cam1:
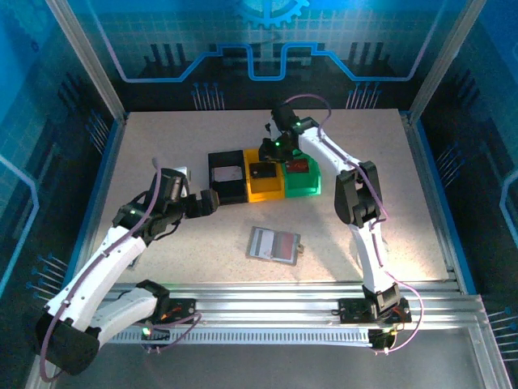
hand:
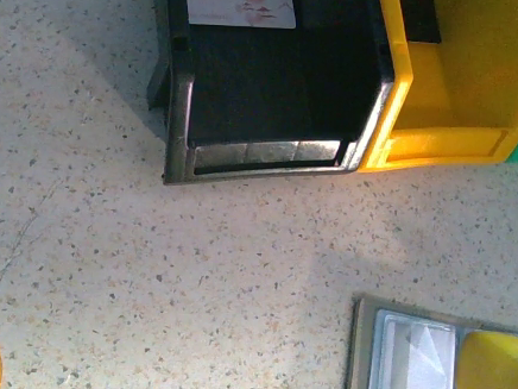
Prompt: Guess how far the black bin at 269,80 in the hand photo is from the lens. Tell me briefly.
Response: 30.5 cm, roughly.

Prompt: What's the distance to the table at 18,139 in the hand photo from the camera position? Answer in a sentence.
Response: The table at 18,139 in the hand photo sits about 24.8 cm away.

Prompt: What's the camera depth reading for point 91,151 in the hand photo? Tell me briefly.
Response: Maybe 26.2 cm.

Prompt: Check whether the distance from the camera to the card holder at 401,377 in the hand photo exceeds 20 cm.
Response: yep

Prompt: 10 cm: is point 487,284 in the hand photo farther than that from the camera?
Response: yep

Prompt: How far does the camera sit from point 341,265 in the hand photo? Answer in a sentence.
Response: Point 341,265 in the hand photo sits about 30.9 cm away.

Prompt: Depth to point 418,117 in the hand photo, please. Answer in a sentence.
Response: Point 418,117 in the hand photo sits about 34.7 cm away.

